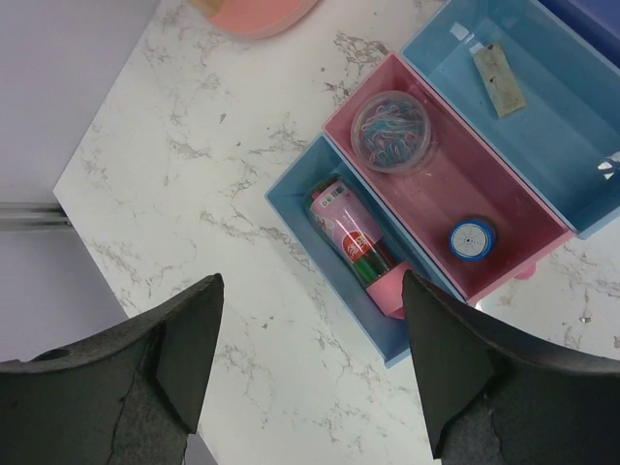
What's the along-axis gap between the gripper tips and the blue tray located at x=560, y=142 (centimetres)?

about 15 centimetres

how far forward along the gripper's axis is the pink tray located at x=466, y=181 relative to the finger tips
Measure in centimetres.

about 15 centimetres

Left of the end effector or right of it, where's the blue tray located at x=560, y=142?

right

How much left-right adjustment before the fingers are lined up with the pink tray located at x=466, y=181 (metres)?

right: 0.13 metres

